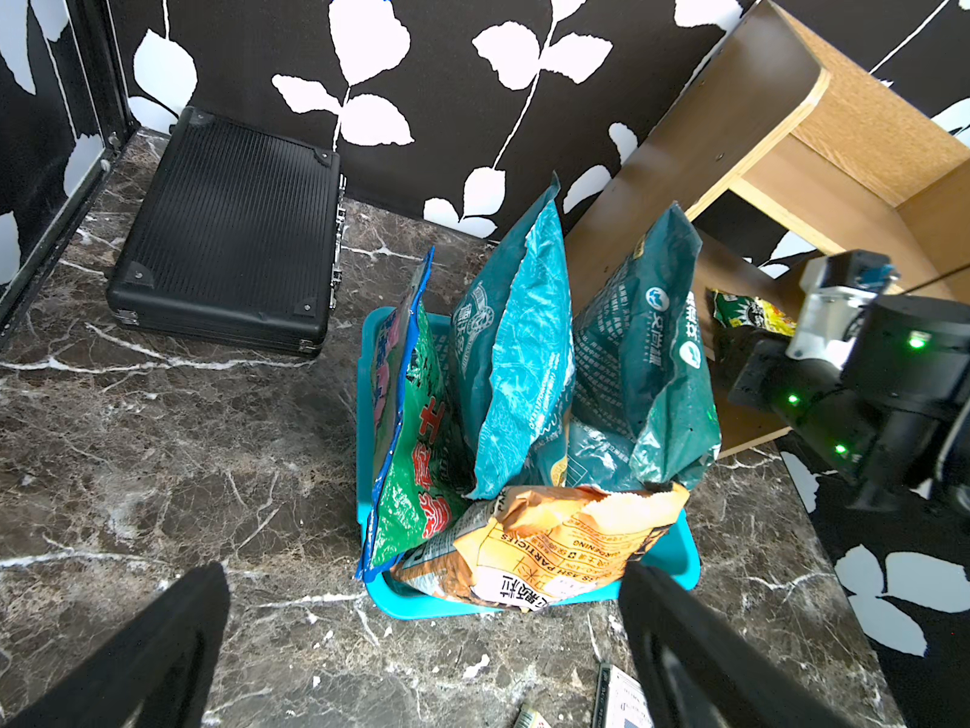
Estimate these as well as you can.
### Work out how far the green bag at (644, 426) is from the camera's viewpoint. Use inches. Round it. Don't use digits.
Ten inches

### Please say whether the green bag at (644, 426) lies to the right of the robot's hand.
Yep

